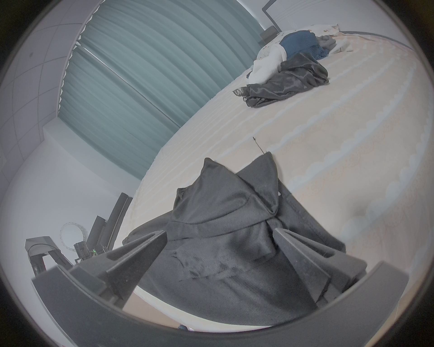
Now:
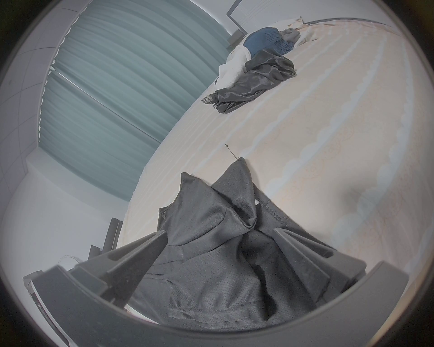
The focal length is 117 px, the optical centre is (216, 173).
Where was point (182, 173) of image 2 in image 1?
[206, 158]
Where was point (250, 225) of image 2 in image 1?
[273, 211]
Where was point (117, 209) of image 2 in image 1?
[128, 185]
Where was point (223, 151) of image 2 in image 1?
[250, 143]
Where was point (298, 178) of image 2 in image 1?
[319, 178]
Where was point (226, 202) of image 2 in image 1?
[250, 189]
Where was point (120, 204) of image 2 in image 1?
[132, 180]
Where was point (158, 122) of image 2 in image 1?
[181, 107]
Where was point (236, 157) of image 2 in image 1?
[263, 151]
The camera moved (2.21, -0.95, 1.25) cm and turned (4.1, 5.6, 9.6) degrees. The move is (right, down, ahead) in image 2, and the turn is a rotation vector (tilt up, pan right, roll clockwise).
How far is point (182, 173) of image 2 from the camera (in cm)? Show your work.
In image 1: (206, 158)
Lens distortion: small
With the camera's turn undone = (206, 158) rotated by (-4.1, -5.6, -9.6) degrees = (193, 169)
Parallax in x = 193 − 182 = 11 px
Pixels from centre = 193 − 216 = -23 px
Depth = (focal length × move right − pixels from centre × move ahead) ÷ parallax = (117 × 2.21 − (-23) × 1.25) ÷ 11 = (258.57 − (-28.75)) ÷ 11 = 287.32 ÷ 11 = 26.1 cm
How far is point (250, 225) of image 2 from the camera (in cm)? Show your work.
In image 1: (273, 211)
Lens distortion: too large to triangulate
Estimated depth ≈ 10.3 cm
